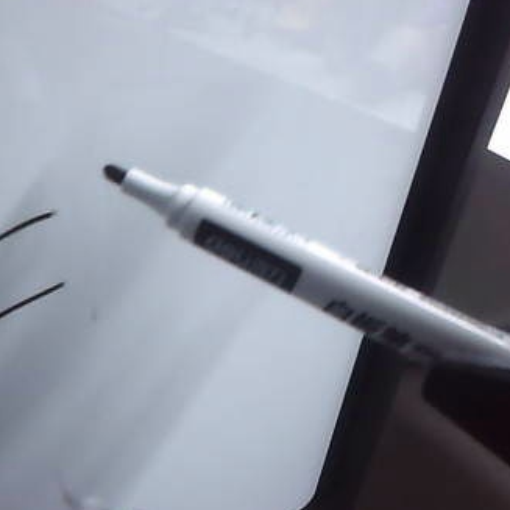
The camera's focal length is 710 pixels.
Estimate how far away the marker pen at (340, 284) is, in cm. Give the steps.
Physical size ≈ 1.3 cm
Opposite edges: (327, 312), (352, 262)
Size in the image = √((352 − 327)² + (312 − 262)²) = 56 px
Distance = focal length × physical size / size in the image = 710 × 1.3 / 56 = 16.5 cm
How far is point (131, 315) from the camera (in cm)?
26.6
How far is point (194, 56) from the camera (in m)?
0.221
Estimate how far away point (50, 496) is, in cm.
29.2
